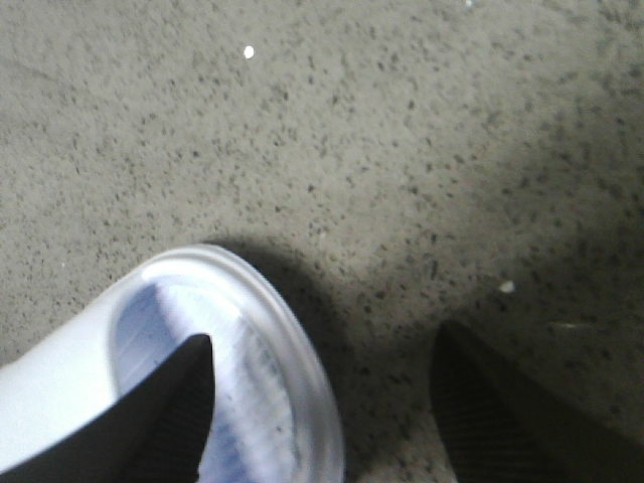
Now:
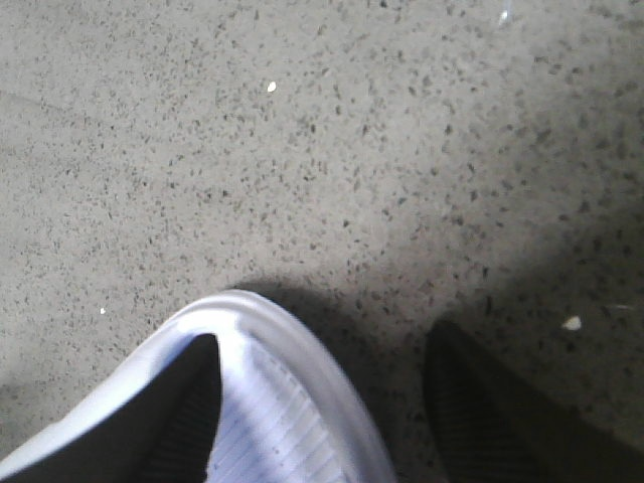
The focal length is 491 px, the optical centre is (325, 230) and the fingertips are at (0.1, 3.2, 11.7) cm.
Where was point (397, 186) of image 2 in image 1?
[361, 155]
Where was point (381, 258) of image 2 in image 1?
[341, 222]
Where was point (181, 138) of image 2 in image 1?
[156, 97]
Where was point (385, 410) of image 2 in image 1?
[335, 364]
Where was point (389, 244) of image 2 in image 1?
[350, 209]
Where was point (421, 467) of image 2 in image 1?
[363, 416]
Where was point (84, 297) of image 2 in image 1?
[44, 250]
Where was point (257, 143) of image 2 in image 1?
[230, 107]
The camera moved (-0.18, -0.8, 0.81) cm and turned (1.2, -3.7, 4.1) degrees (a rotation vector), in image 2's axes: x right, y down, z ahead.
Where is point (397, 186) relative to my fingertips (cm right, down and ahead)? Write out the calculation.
Same point in image 1: (361, 155)
Lens distortion: small
Corrected for the turn = (361, 155) rotated by (-1.2, 3.7, -4.1) degrees = (388, 162)
Disparity in y = 162 - 186 = -24 px
Pixels from centre = 162 - 230 = -68 px
Depth = (focal length × move down - pixels from centre × move ahead) / disparity = (491 × (-0.8) - (-68) × 0.81) / (-24) = (-392.8 - (-55.08)) / (-24) = -337.72 / (-24) = 14.1 cm
Right of the camera = (x - centre x) × depth / focal length = (397 - 325) × 14.1 / 491 = 2.1 cm
Down from the camera = (y - centre y) × depth / focal length = (186 - 230) × 14.1 / 491 = -1.3 cm
From the fingertips = (right, down, depth) - fingertips = (2.1, -1.3, 14.1) - (0.1, 3.2, 11.7) = (2.0, -4.5, 2.4) cm
Would the fingertips close on that exact spot? no
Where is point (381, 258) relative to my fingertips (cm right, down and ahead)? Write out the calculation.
Same point in image 1: (341, 222)
Lens distortion: small
Corrected for the turn = (341, 222) rotated by (-1.2, 3.7, -4.1) degrees = (373, 230)
Disparity in y = 230 - 258 = -28 px
Pixels from centre = 230 - 230 = 0 px
Depth = (focal length × move down - pixels from centre × move ahead) / disparity = (491 × (-0.8) - 0 × 0.81) / (-28) = (-392.8 - 0) / (-28) = -392.8 / (-28) = 14.0 cm
Right of the camera = (x - centre x) × depth / focal length = (381 - 325) × 14.0 / 491 = 1.6 cm
Down from the camera = (y - centre y) × depth / focal length = (258 - 230) × 14.0 / 491 = 0.8 cm
From the fingertips = (right, down, depth) - fingertips = (1.6, 0.8, 14.0) - (0.1, 3.2, 11.7) = (1.5, -2.4, 2.3) cm
Would the fingertips close on that exact spot? no
